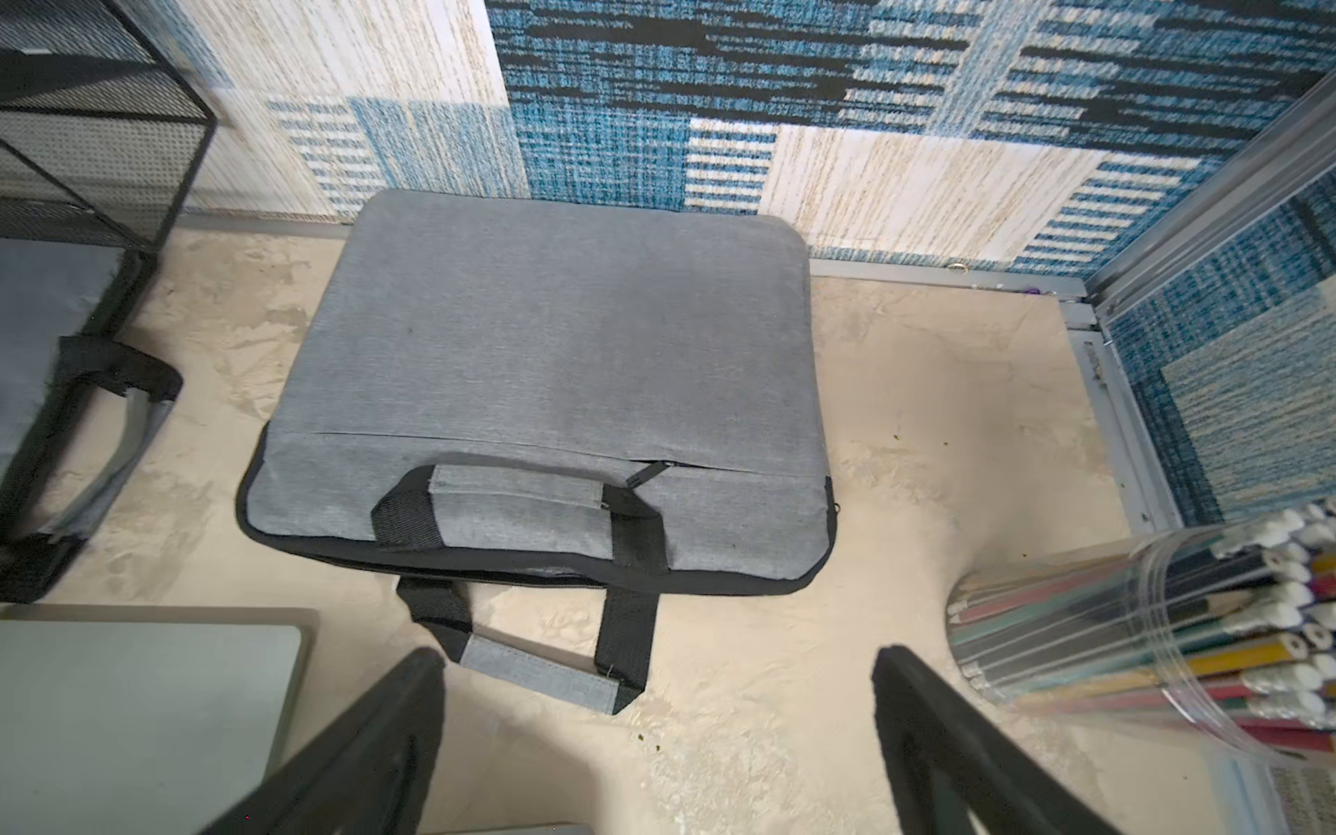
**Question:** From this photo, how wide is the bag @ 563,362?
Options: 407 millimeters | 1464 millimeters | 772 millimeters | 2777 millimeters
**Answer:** 407 millimeters

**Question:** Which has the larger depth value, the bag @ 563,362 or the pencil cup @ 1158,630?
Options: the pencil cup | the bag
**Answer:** the bag

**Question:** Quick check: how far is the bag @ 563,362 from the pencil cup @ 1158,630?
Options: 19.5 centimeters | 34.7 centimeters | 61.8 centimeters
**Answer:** 34.7 centimeters

